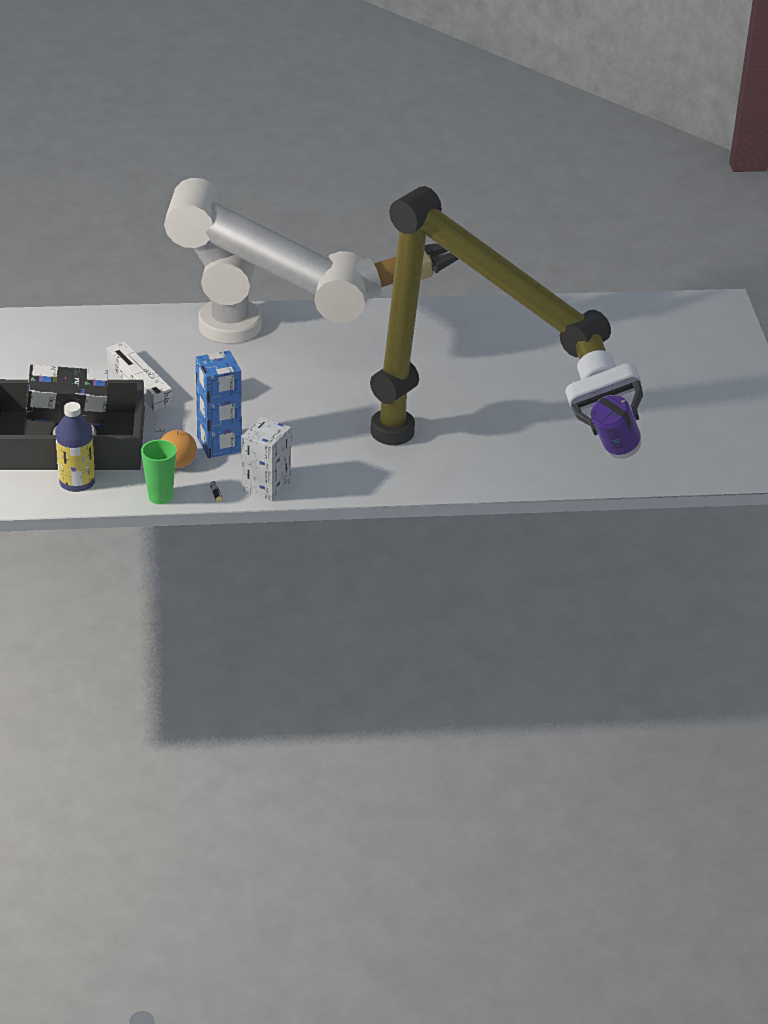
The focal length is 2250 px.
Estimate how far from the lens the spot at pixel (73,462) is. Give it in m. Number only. 4.29
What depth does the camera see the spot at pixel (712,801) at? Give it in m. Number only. 4.62
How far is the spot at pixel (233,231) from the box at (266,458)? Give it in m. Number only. 0.56
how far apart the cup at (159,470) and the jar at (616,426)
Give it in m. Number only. 0.87
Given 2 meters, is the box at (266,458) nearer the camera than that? Nope
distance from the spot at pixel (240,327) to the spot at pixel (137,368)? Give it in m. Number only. 0.26
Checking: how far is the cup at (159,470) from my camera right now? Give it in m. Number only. 4.25
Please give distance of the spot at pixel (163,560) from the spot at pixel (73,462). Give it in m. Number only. 0.90
